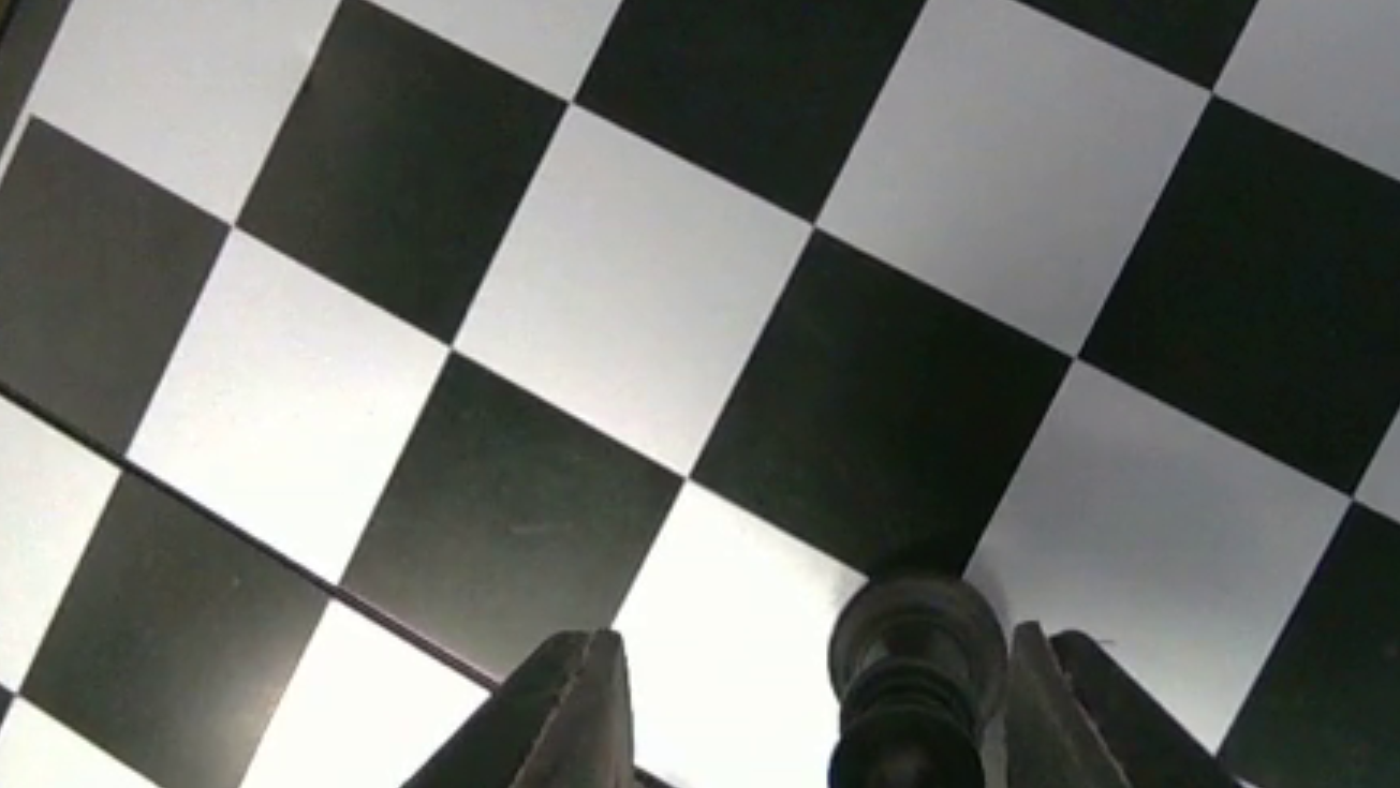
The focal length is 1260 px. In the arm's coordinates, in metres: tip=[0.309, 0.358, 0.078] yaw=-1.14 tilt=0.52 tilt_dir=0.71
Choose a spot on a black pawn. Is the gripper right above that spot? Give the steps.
Black pawn: at (918, 654)
Going straight down, the gripper lands at: (851, 639)
Error right in the picture ~ 0.006 m
Error up in the picture ~ -0.002 m
Picture right, in the arm's axes = (cos(yaw), sin(yaw)) = (cos(-1.14), sin(-1.14)) = (0.418, -0.909)
Picture up, in the arm's axes = (-sin(yaw), cos(yaw)) = (0.909, 0.418)
Move = error right * picture right + error up * picture up = 0.006 * (0.418, -0.909) + (-0.002) * (0.909, 0.418) = (0.001, -0.006) m
Target = tip + move = (0.309, 0.358) + (0.001, -0.006) = (0.310, 0.352) m
Length of the move = sqrt(0.001**2 + (-0.006)**2) = 0.006 m
Lined up (within 0.02 m)? 0.006 < 0.02, so yes
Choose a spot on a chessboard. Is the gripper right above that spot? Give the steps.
Chessboard: at (468, 223)
Going straight down, the gripper lands at: (851, 639)
Error right in the picture ~ -0.047 m
Error up in the picture ~ 0.041 m
Picture right, in the arm's axes = (cos(yaw), sin(yaw)) = (cos(-1.14), sin(-1.14)) = (0.418, -0.909)
Picture up, in the arm's axes = (-sin(yaw), cos(yaw)) = (0.909, 0.418)
Move = error right * picture right + error up * picture up = -0.047 * (0.418, -0.909) + 0.041 * (0.909, 0.418) = (0.018, 0.060) m
Target = tip + move = (0.309, 0.358) + (0.018, 0.060) = (0.327, 0.418) m
Length of the move = sqrt(0.018**2 + 0.060**2) = 0.063 m
Lined up (within 0.02 m)? 0.063 >= 0.02, so no
